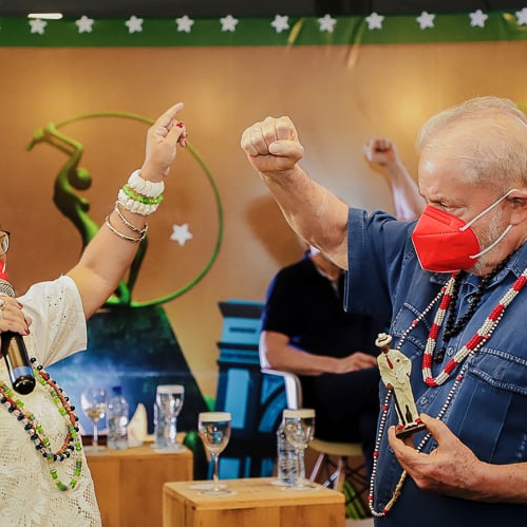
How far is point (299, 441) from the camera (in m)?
3.48
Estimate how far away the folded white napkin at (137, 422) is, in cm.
522.3
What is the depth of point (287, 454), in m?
3.42
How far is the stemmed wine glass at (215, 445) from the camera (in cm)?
337.5
